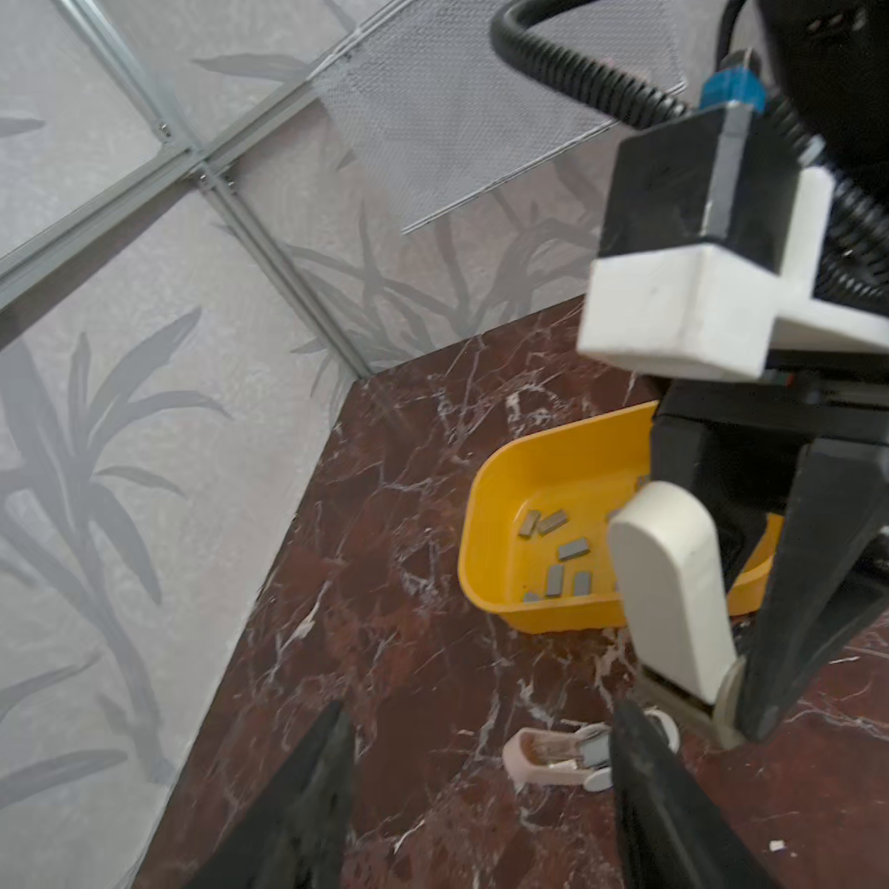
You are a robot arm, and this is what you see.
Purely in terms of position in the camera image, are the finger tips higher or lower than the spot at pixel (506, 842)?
Higher.

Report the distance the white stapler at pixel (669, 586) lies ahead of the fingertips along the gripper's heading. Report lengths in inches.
1.3 in.

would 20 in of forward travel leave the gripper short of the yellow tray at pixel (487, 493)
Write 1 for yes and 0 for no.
0

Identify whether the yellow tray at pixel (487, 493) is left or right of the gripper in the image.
Right.

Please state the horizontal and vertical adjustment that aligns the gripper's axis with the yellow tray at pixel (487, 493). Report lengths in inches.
Right: 0.4 in; down: 6.3 in.

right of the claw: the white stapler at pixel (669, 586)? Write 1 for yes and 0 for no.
1

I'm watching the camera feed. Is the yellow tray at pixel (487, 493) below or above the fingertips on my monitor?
Above.

